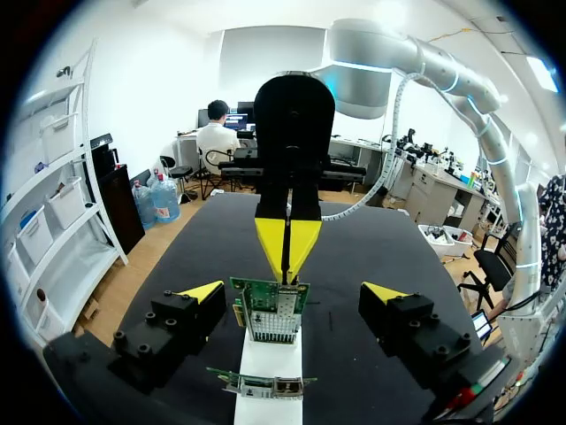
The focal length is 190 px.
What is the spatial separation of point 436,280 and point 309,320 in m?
0.33

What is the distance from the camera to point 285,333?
0.18 meters

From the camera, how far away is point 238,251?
37.5 cm

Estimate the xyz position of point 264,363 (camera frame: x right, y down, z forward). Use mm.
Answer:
(-34, 187, 181)

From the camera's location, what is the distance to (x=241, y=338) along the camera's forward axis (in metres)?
0.22

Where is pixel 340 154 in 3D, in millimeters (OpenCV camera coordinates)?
(727, -916, 2579)

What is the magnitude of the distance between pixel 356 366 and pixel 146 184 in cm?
240.8

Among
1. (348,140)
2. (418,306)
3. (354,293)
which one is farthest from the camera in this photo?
(348,140)

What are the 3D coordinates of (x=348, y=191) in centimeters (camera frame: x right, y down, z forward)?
(84.4, -37.3, 268.7)

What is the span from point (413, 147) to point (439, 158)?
3.606 feet

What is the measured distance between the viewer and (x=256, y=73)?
2.20 meters

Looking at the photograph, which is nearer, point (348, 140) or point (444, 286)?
point (444, 286)

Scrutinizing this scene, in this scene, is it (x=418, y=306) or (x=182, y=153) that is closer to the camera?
(x=418, y=306)

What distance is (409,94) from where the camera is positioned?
2.05 metres

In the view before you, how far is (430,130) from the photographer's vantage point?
2250mm

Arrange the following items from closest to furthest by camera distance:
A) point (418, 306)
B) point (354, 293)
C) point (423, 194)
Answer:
1. point (418, 306)
2. point (354, 293)
3. point (423, 194)

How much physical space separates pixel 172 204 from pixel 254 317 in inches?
72.86

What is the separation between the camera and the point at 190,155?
244.0cm

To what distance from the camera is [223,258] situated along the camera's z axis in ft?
1.16

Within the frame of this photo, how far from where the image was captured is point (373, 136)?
2.53 m

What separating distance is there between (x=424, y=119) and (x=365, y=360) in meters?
3.42

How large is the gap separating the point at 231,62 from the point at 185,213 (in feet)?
8.04
